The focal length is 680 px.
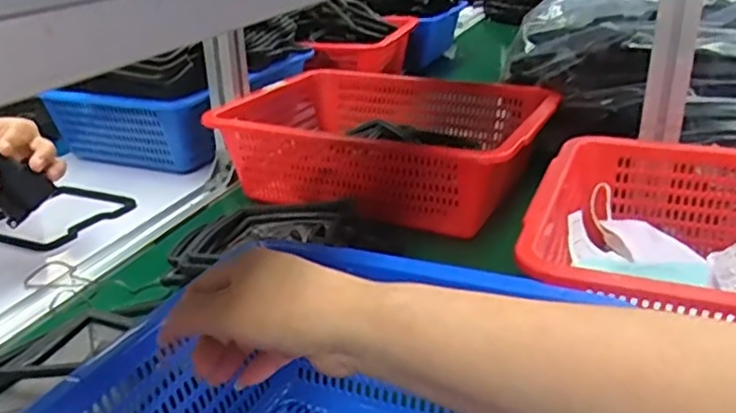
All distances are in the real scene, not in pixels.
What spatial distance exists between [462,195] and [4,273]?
1.606ft

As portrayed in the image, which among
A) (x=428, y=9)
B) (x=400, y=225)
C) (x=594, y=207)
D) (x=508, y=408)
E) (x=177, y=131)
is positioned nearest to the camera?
(x=508, y=408)

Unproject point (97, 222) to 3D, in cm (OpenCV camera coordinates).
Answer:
(-32.4, 1.9, 80.8)

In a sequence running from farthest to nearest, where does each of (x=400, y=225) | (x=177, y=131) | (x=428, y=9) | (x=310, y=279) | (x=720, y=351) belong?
(x=428, y=9) → (x=177, y=131) → (x=400, y=225) → (x=310, y=279) → (x=720, y=351)

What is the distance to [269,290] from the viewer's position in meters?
0.329

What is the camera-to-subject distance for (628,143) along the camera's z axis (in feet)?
2.238

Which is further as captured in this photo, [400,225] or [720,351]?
[400,225]

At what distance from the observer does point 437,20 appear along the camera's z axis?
53.70 inches

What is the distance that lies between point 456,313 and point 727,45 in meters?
0.602

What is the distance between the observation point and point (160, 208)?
85.0 centimetres

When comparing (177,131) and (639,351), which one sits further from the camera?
(177,131)

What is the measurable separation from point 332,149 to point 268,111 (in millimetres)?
389

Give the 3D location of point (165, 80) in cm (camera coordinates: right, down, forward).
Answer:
(-25.5, -15.8, 85.0)

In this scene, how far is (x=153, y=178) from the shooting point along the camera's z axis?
933 mm

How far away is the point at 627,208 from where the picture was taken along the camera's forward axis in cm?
68.7

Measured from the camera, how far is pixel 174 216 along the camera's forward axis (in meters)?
0.841

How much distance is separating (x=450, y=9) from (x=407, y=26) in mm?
182

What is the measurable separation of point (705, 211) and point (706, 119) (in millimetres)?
122

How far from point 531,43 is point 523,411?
71.5 centimetres

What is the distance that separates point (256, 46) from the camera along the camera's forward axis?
97.7cm

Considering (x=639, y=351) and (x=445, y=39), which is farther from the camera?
(x=445, y=39)

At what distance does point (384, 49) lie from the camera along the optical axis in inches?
45.96

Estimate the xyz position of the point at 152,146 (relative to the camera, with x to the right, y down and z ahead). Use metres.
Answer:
(-0.299, -0.083, 0.936)
